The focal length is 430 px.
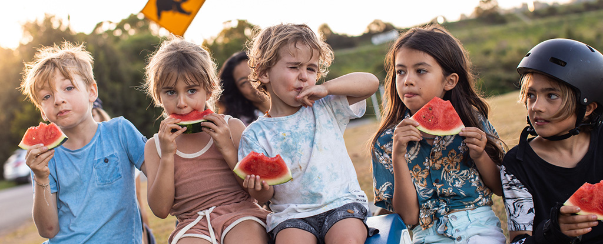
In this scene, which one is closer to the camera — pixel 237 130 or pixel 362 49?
pixel 237 130

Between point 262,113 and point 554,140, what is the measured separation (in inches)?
137

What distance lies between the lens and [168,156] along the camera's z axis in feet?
9.61

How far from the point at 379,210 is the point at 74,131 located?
101 inches

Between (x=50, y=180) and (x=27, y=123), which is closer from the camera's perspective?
(x=50, y=180)

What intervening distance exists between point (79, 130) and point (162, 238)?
4.14 metres

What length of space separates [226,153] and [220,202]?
37 cm

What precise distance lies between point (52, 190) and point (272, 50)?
195 cm

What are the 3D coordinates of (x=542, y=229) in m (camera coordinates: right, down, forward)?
(1.37, 0.61, 2.42)

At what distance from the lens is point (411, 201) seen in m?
3.03

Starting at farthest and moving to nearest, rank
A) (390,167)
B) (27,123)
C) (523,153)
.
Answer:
(27,123) > (390,167) > (523,153)

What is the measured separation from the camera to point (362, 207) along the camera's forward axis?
2885mm

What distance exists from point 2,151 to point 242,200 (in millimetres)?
34218

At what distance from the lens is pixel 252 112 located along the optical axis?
554 cm

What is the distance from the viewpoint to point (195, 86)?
10.3 feet

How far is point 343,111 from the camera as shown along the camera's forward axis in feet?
10.3

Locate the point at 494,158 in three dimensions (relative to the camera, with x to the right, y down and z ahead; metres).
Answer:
(1.40, 0.27, 3.10)

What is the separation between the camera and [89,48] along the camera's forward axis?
2745cm

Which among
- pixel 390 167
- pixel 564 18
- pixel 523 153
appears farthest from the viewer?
pixel 564 18

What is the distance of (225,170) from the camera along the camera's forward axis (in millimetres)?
3174

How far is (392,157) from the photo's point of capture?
2963mm

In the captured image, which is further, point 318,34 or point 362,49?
point 362,49

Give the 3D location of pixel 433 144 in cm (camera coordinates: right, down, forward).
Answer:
(98, 17, 316)
